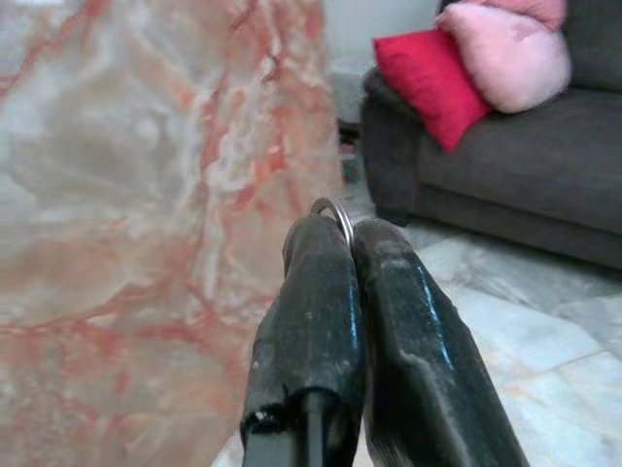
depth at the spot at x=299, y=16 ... 54.9 cm
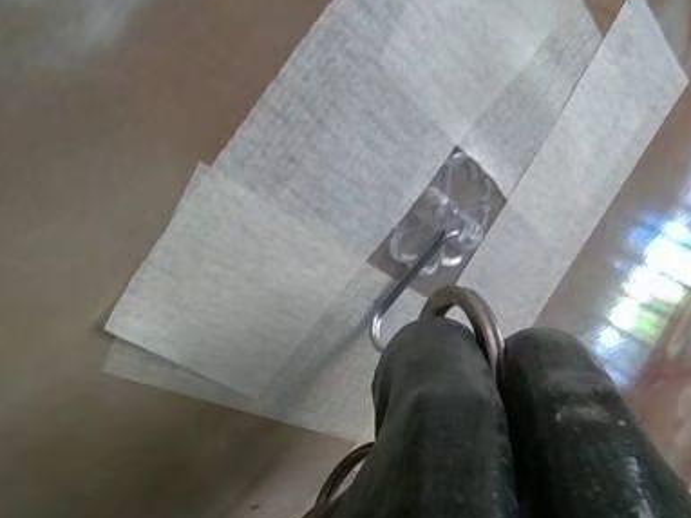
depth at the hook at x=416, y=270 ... 13.1 cm
